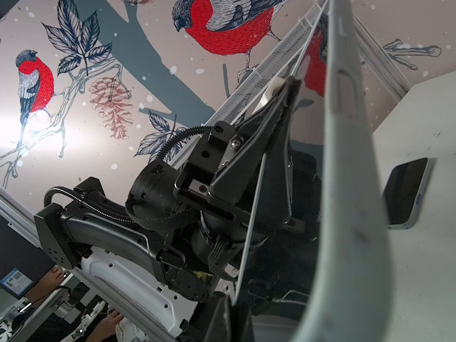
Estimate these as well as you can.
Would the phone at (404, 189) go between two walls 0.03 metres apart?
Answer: no
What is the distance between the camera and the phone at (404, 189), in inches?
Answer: 17.2 inches
